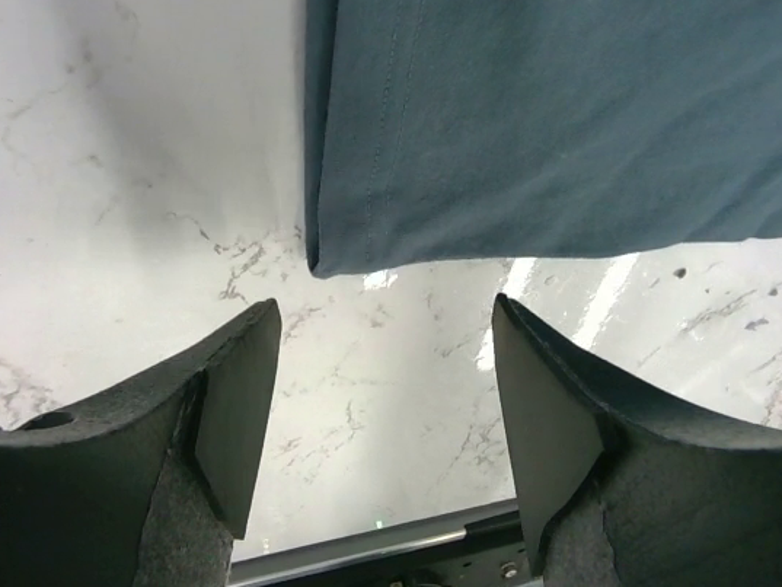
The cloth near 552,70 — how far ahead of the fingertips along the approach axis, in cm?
5.4
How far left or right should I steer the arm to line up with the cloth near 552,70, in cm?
right by 4.7
